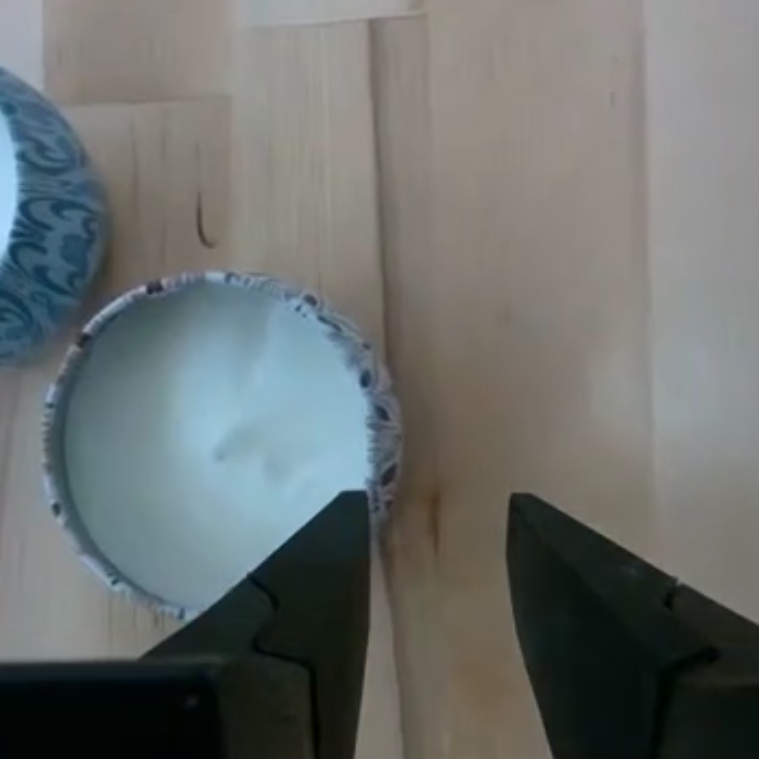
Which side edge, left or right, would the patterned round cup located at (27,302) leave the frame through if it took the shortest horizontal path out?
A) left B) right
A) left

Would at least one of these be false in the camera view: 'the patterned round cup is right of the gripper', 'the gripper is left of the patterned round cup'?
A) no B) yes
B) yes

